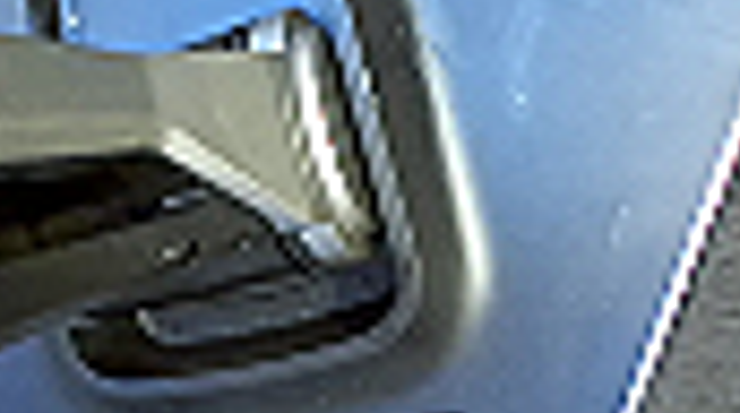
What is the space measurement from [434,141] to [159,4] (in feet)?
0.642

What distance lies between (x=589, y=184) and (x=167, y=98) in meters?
0.216

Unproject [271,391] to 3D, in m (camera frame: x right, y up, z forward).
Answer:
(-0.056, -0.105, 0.415)

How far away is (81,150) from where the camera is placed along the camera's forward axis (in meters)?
0.208

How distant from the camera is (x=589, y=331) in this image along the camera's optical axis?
1.235ft

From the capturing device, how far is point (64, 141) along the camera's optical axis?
0.199 metres

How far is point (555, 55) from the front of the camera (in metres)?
0.383

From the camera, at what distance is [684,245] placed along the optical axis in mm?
367

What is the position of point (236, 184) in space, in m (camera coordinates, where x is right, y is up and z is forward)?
(-0.051, 0.008, 0.283)

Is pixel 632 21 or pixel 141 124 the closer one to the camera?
pixel 141 124

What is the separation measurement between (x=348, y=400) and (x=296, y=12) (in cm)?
20.3

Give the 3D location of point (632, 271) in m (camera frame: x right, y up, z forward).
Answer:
(0.123, -0.032, 0.373)

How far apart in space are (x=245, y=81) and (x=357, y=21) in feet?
0.382

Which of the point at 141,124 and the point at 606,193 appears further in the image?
the point at 606,193

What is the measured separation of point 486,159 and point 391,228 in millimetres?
59

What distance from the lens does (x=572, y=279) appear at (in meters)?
0.380

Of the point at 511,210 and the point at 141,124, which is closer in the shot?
the point at 141,124

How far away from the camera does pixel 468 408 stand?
392 mm

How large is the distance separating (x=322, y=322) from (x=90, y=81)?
242mm

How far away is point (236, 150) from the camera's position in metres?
0.283

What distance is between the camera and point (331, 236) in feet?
1.127
